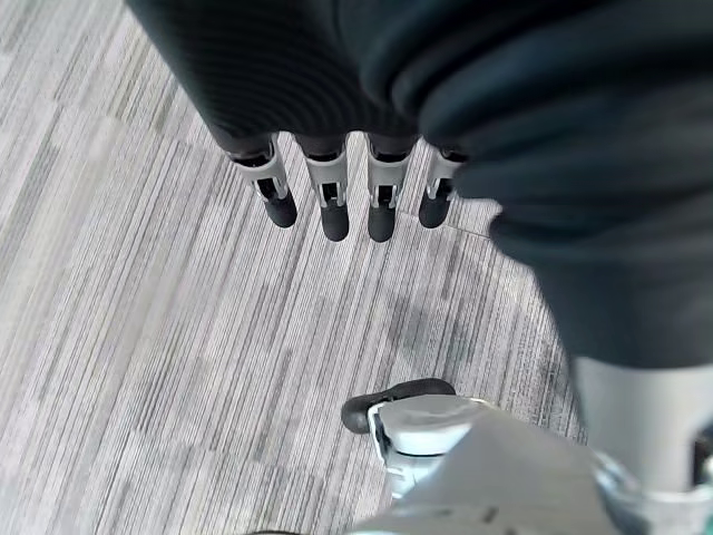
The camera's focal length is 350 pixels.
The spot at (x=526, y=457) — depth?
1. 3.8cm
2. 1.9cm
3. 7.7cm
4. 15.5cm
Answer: 4
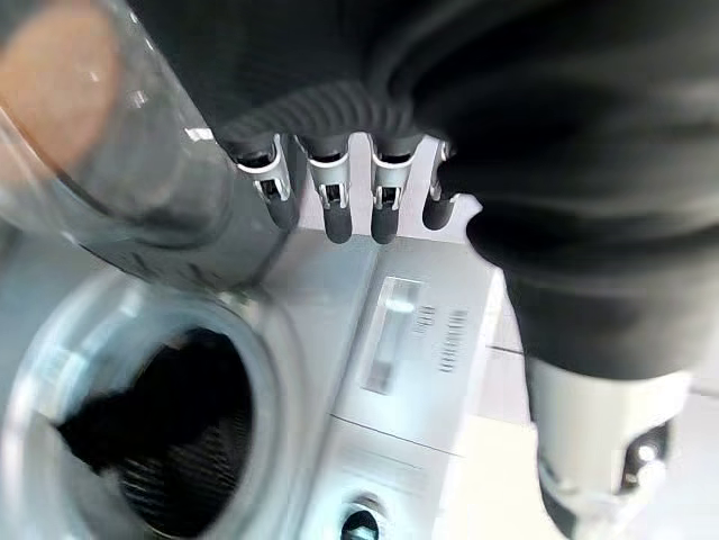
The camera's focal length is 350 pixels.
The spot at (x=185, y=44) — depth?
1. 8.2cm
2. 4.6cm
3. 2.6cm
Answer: 1
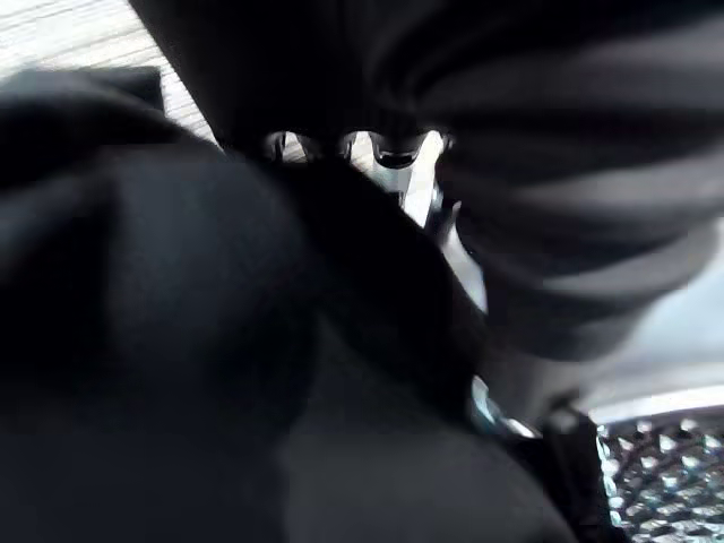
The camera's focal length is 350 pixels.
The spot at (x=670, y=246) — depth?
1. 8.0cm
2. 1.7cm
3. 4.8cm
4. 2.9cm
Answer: 3
